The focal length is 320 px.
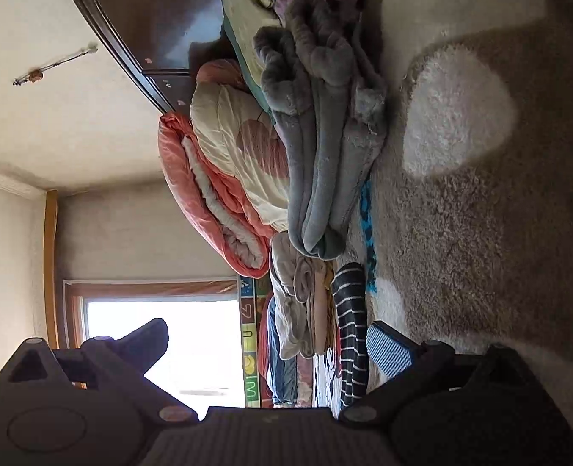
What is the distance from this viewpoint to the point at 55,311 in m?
1.859

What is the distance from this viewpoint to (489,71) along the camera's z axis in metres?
0.087

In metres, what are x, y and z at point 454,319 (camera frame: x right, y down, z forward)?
(0.069, 0.034, 0.113)

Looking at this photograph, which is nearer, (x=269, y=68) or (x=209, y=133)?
(x=269, y=68)

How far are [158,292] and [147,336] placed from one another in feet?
6.824

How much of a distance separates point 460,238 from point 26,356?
152 millimetres

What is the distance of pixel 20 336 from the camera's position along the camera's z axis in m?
1.591

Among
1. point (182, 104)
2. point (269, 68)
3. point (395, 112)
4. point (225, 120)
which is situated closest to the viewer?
point (395, 112)

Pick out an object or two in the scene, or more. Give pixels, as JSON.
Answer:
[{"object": "striped garment", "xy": [350, 322]}]

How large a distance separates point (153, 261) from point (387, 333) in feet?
6.986

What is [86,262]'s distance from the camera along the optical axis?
2.027m

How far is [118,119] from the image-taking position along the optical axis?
4.040 feet

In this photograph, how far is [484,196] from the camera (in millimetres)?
96

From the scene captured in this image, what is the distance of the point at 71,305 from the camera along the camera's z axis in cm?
198.9

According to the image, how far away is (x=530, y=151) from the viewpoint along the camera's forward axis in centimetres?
7.6

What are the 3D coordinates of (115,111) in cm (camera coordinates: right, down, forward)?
(-73.4, -54.1, 115.6)

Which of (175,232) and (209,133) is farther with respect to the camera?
(175,232)

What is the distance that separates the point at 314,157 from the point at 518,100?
149mm
